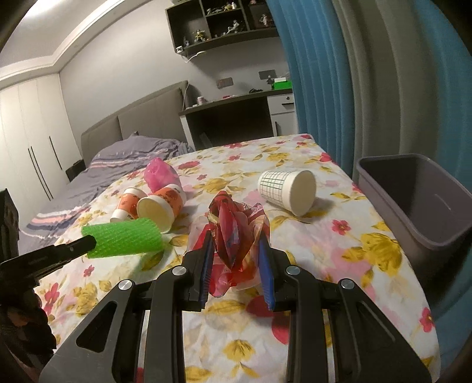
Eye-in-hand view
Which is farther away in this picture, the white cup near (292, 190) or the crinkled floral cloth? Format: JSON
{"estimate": "white cup"}

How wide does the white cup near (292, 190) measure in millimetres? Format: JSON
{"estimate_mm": 55}

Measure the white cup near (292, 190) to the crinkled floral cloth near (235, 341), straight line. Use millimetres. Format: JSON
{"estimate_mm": 194}

